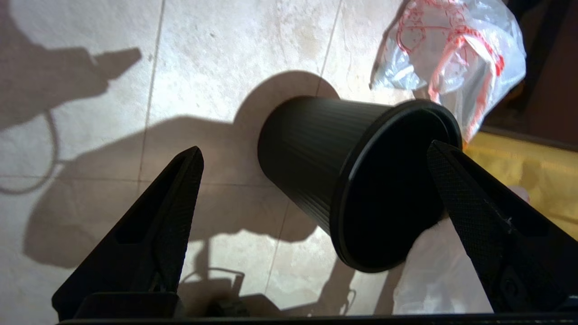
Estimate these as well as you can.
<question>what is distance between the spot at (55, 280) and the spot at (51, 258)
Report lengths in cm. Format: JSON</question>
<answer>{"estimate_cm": 4.1}</answer>
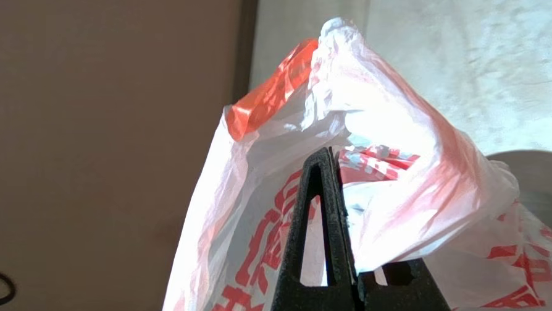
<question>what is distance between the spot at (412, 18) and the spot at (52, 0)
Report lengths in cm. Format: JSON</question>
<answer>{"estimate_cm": 54.0}</answer>
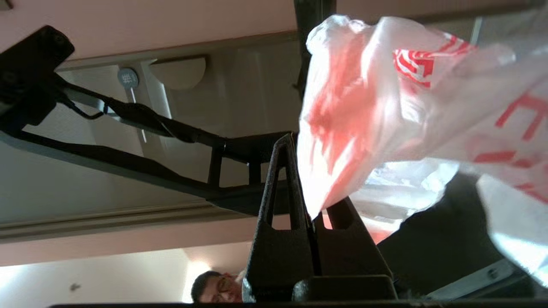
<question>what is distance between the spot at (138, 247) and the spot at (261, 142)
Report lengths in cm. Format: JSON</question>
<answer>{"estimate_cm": 116.2}</answer>
